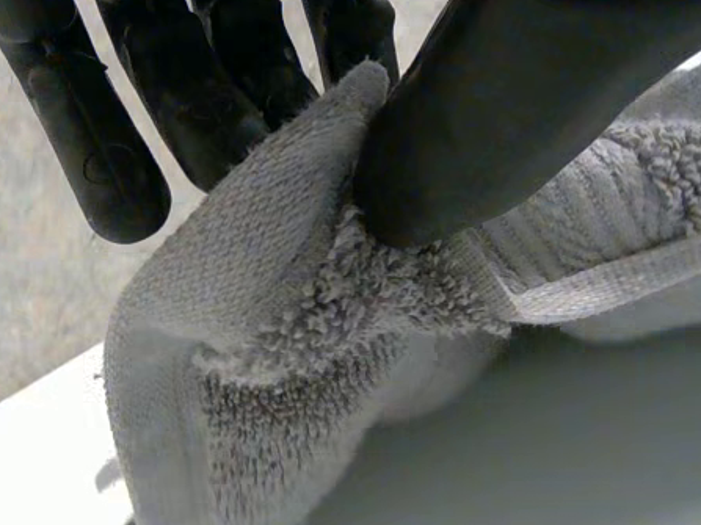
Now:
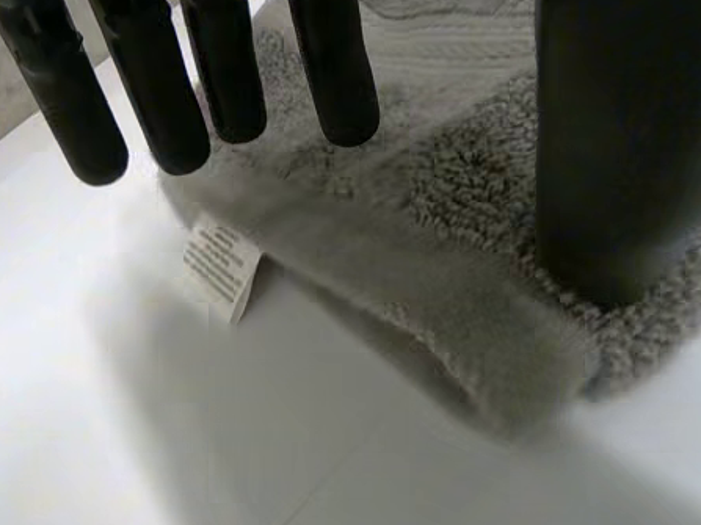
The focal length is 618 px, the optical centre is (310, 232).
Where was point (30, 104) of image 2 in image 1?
[82, 344]
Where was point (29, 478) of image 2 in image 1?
out of view
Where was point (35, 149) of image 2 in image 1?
[84, 401]
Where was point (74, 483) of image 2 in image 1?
out of view
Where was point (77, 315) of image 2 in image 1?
out of view
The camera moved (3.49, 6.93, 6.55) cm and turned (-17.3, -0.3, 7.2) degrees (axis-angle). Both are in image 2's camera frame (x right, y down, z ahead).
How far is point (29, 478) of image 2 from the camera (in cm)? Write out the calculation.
In image 1: out of view, so can't triangulate
Depth ≈ 21.1 cm
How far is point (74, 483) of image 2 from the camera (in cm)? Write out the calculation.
In image 1: out of view, so can't triangulate
Depth ≈ 20.2 cm
